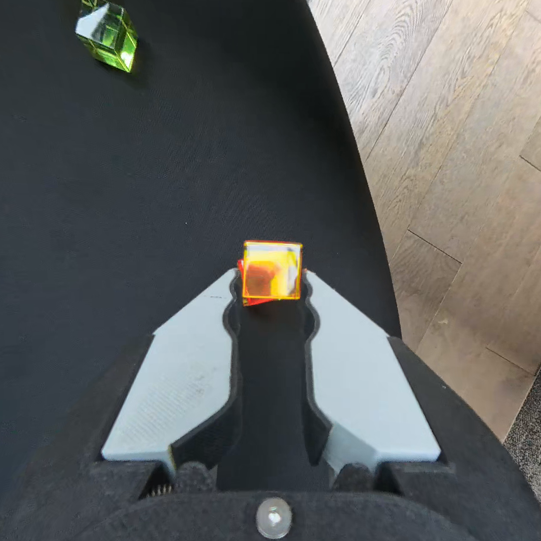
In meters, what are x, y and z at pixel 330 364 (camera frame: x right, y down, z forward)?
(0.016, 0.026, 0.082)

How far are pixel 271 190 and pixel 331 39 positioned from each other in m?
0.690

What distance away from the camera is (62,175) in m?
0.227

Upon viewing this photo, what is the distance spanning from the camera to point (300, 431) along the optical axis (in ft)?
0.757

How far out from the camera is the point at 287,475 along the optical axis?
22.6cm

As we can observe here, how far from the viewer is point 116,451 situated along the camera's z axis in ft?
0.195

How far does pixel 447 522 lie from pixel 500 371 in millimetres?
935

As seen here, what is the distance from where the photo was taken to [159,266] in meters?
0.232

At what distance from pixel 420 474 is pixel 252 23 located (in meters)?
0.286

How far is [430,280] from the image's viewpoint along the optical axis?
0.753 meters

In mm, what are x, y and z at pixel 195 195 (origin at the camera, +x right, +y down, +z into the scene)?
(-55, -53, 236)

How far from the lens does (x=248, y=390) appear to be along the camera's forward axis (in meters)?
0.231

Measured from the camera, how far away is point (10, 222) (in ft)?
0.737

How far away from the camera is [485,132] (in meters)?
0.788

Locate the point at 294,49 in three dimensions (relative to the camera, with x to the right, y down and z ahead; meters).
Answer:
(0.018, -0.161, 0.250)

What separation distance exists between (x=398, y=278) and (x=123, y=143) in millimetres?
665
